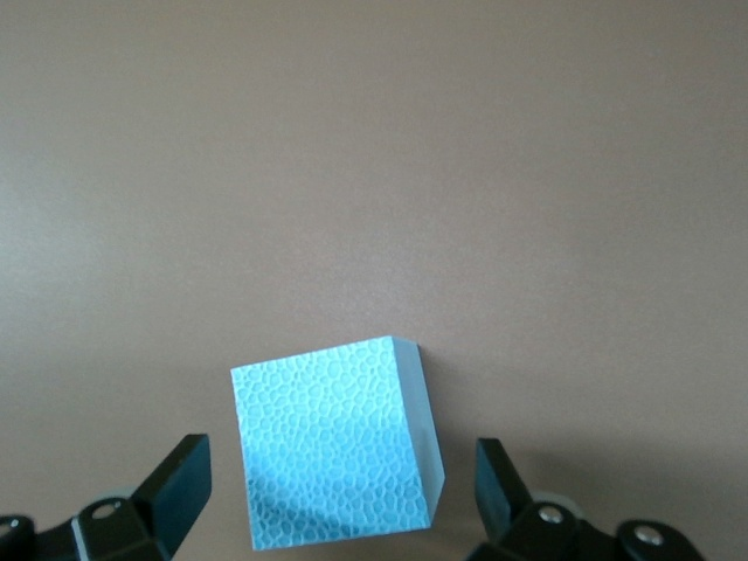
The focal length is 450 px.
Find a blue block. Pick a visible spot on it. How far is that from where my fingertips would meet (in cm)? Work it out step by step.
Where the fingertips would meet: pixel (347, 447), depth ≈ 16.4 cm
Blue block: pixel (341, 447), depth ≈ 14.5 cm
Forward = object depth - fingertip depth = 14.5 - 16.4 = -1.9 cm
Right of the fingertips ≈ 0.0 cm
Down from the fingertips ≈ -0.7 cm
Straight-line distance = √(forward² + right² + down²) = √((-1.9)² + 0.0² + (-0.7)²) = 2.0 cm
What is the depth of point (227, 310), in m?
0.234
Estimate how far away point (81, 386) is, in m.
0.245
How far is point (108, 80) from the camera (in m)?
0.279
